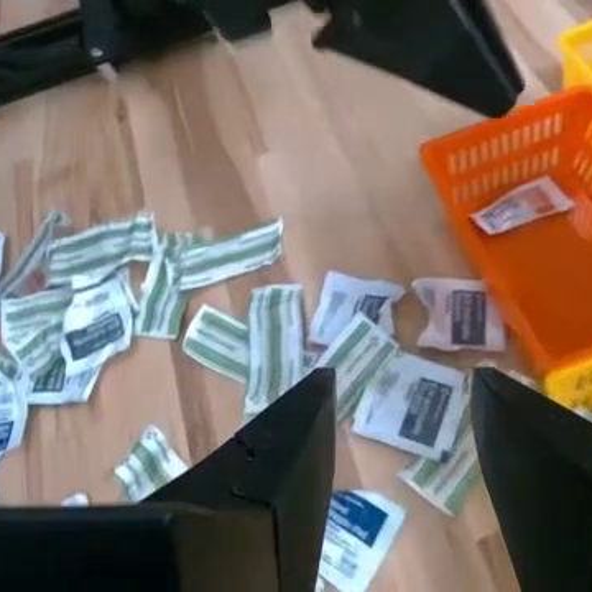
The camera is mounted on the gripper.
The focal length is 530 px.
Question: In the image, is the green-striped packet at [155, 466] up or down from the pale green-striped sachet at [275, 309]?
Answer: Down.

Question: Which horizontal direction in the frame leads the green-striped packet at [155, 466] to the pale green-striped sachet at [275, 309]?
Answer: Right.

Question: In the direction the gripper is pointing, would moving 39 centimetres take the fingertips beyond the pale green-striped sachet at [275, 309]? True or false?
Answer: True.

